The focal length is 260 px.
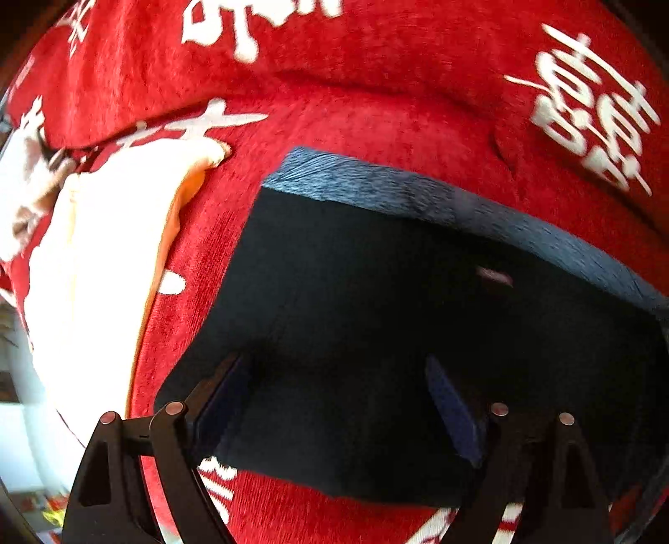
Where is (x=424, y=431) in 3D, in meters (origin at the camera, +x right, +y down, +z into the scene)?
(0.043, 0.072, 0.106)

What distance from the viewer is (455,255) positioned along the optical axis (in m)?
0.139

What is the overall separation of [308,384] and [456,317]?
8.5 centimetres

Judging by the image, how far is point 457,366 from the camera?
11.9 centimetres

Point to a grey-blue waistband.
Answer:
(418, 188)

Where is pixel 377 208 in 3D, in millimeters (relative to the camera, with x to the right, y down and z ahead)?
(26, -46, 151)

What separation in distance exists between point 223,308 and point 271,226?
0.058 meters

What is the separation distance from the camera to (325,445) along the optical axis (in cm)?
10.8

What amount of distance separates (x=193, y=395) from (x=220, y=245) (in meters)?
0.119

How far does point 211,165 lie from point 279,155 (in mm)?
61

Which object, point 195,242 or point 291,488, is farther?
point 195,242

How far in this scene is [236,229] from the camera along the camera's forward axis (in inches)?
6.70

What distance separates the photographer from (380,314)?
131mm

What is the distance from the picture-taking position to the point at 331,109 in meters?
0.191

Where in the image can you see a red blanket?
(376, 105)

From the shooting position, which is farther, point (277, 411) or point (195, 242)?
point (195, 242)

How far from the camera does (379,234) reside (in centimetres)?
14.7

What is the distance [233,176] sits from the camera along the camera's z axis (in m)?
0.184
